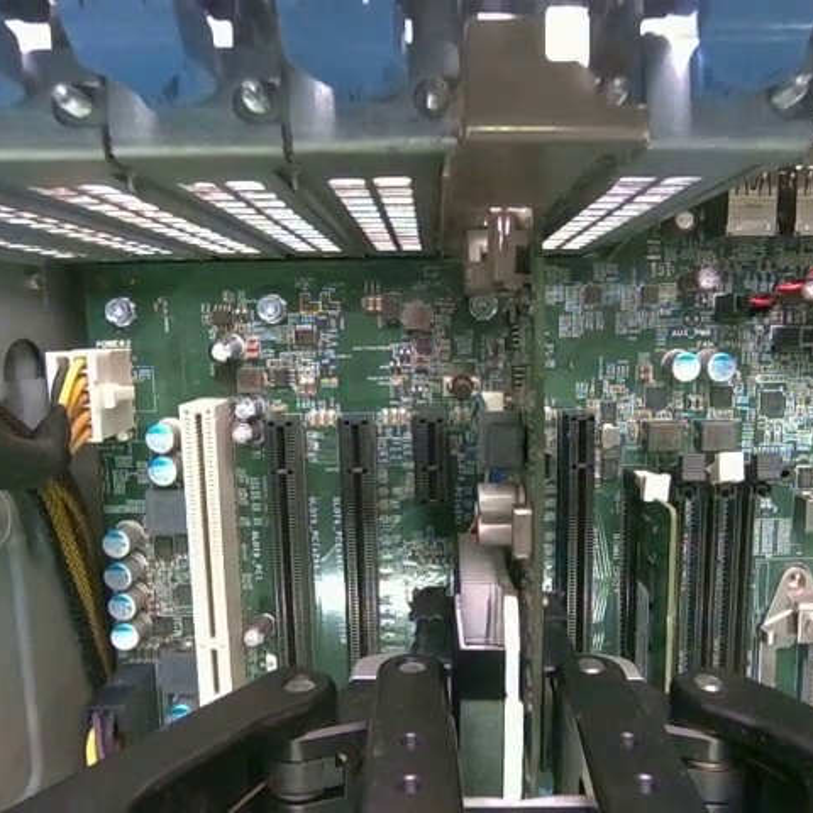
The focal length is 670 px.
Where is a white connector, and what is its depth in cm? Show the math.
Location: (109, 368)
Opposite edges: (86, 349), (98, 440)
Size in pixels = √((98 - 86)² + (440 - 349)²) = 92 px
Physical size ≈ 2.3 cm
Depth = focal length · physical size / size in pixels = 670 · 2.3 / 92 = 16.7 cm
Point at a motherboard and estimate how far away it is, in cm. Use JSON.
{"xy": [752, 453], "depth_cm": 19.4}
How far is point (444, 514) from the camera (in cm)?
19.4
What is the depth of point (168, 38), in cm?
6.4
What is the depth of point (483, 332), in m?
0.188
